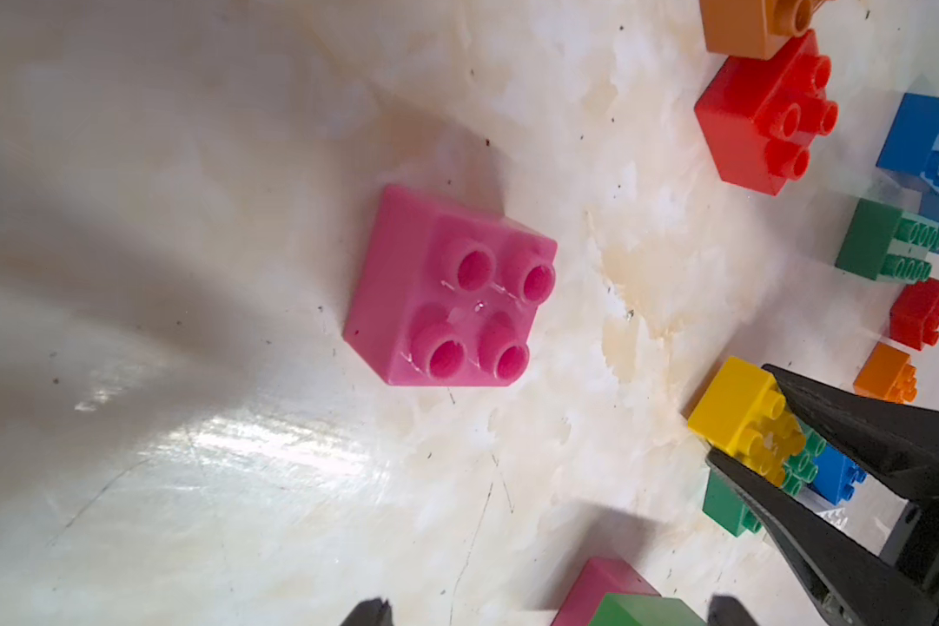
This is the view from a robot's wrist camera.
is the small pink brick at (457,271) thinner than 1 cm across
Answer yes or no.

No.

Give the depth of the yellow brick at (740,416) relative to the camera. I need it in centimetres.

21 cm.

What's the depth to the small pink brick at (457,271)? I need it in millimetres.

98 mm.

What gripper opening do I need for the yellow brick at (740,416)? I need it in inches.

1 in.

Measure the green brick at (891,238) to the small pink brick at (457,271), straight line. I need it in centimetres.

23 cm.

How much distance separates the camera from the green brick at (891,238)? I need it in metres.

0.26 m.

